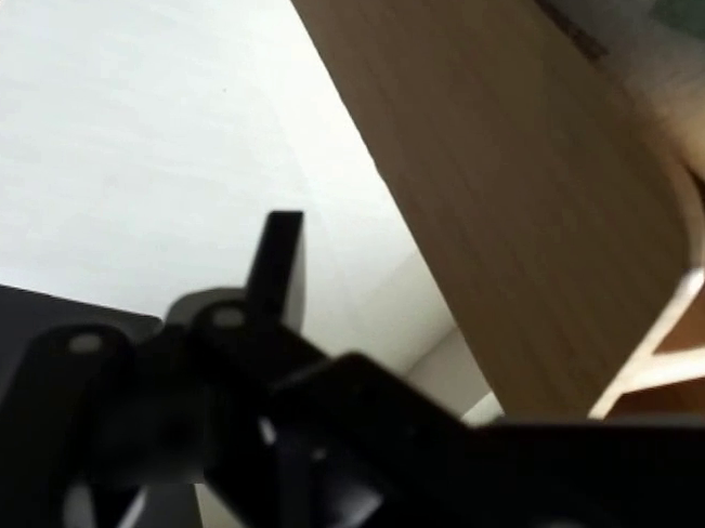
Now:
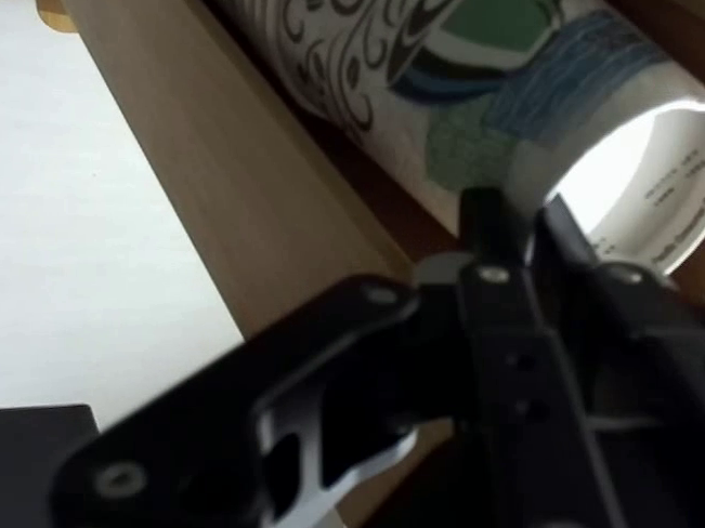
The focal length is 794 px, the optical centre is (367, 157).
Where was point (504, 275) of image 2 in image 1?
on the gripper
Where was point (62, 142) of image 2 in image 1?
[203, 50]
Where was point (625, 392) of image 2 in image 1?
on the gripper
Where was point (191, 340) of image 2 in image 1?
hidden
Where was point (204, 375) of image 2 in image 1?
on the gripper
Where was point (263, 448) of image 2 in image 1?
on the gripper
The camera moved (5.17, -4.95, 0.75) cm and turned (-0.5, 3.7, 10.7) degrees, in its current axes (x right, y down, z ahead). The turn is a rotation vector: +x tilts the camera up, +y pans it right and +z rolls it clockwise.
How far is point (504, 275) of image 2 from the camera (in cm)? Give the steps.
In image 1: it moves with the camera, so can't triangulate
Depth ~ 12.7 cm
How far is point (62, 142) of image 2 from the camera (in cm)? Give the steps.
In image 1: (203, 50)
Lens distortion: small
With the camera's turn undone = (203, 50) rotated by (0.5, -3.7, -10.7) degrees = (131, 79)
Disparity in x = 131 - 62 = 69 px
Pixels from centre = 131 - 367 = -236 px
Depth = (focal length * move right - pixels from centre * move ahead) / disparity = (794 * 5.17 - (-236) * 0.75) / 69 = (4104.98 - (-177)) / 69 = 4281.98 / 69 = 62.1 cm
